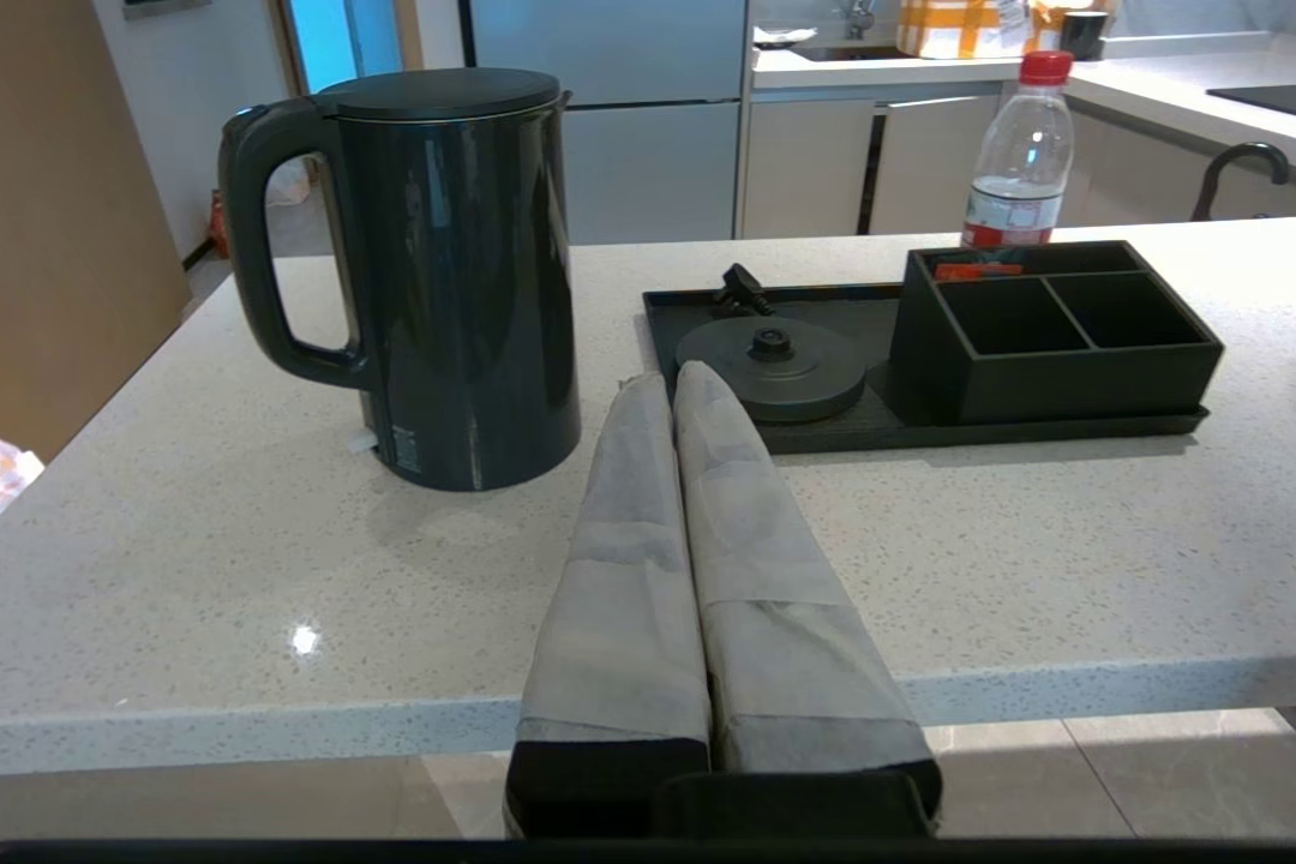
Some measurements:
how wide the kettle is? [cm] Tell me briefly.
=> Close to 18.1 centimeters.
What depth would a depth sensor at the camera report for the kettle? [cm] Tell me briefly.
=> I'd say 42.6 centimeters.
